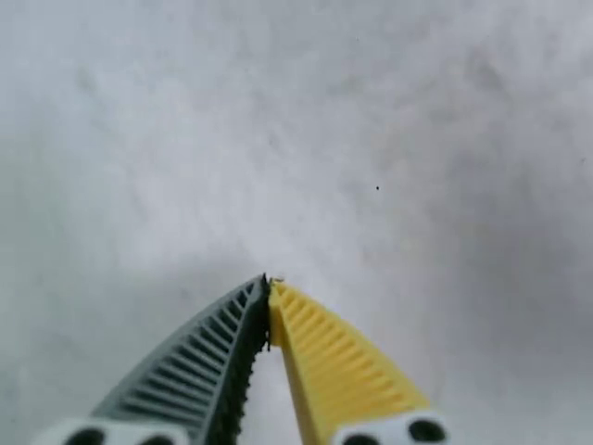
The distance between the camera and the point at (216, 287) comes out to 5.9 inches.
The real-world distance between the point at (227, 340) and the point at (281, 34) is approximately 4.7 inches.
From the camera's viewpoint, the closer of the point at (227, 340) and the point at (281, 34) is the point at (227, 340).
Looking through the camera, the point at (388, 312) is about 5.7 inches away.
